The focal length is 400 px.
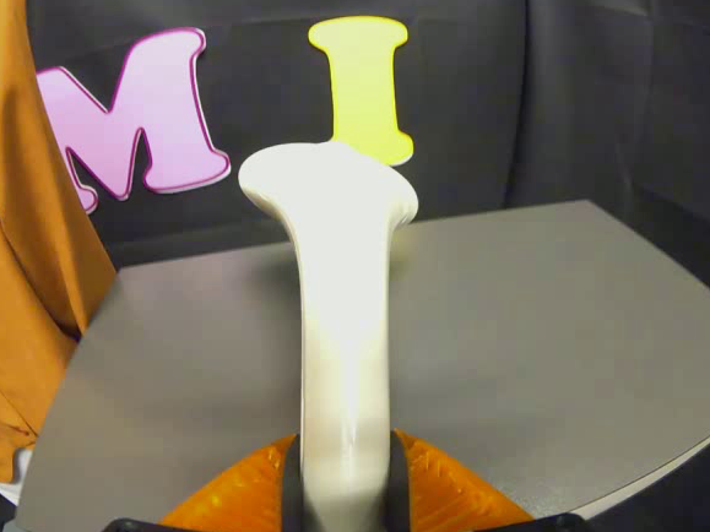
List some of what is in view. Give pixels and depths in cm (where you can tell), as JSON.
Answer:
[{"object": "grey table", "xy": [559, 337], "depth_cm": 23.1}, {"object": "white garment steamer", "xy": [340, 299]}]

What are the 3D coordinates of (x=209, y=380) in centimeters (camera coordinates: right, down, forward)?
(-8.9, 8.0, 22.4)

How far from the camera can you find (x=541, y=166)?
2.315ft

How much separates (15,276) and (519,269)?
384 millimetres

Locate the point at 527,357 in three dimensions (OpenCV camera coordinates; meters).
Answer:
(0.105, 0.063, 0.223)

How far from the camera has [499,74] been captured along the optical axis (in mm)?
635

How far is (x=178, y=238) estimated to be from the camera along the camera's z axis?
68.1 cm

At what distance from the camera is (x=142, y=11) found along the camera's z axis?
1.423ft

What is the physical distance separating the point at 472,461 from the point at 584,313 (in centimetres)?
14.9

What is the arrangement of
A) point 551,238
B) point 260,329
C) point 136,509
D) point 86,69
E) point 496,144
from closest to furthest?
1. point 136,509
2. point 260,329
3. point 551,238
4. point 86,69
5. point 496,144

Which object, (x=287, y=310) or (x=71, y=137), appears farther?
(x=71, y=137)

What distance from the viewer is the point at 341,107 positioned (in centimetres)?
61.1

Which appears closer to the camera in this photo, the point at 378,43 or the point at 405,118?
the point at 378,43

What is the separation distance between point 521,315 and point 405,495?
0.194m

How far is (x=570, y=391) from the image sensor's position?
0.193 m

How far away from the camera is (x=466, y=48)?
1.947 feet

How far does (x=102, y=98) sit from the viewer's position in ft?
1.661

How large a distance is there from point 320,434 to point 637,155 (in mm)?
697
